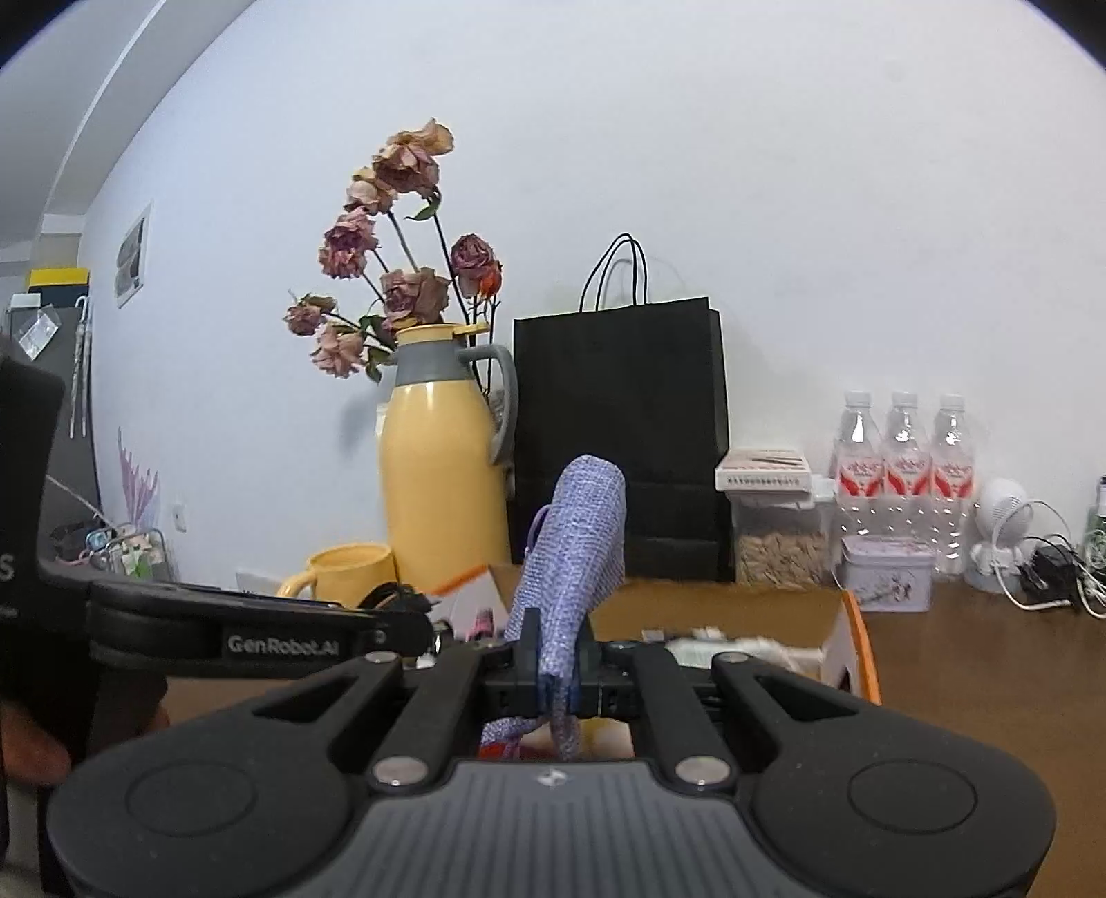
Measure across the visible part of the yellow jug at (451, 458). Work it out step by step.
True size ~ 13.7 cm
Edge pixels: (379, 454), (504, 461)
Size in pixels = sqrt((504 - 379)**2 + (461 - 454)**2) = 125 px
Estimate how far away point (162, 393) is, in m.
1.290
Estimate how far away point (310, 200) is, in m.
0.875
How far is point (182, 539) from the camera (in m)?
1.363
